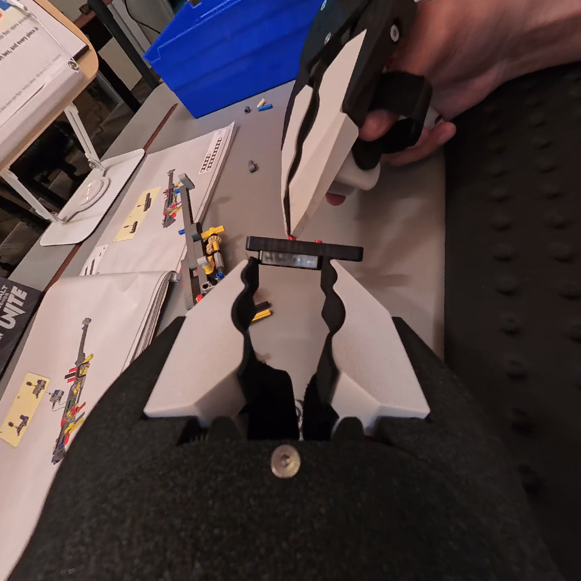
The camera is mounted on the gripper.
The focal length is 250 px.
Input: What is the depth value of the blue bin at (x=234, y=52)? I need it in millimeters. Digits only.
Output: 352
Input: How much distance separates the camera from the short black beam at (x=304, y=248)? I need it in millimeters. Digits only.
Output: 146
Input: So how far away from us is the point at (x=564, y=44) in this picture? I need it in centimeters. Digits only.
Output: 16.7
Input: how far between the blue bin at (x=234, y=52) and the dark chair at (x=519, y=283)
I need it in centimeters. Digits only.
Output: 45.1
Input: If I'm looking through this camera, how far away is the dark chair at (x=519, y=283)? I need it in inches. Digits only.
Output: 5.1
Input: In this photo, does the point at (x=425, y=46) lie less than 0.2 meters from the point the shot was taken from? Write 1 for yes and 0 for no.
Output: 1
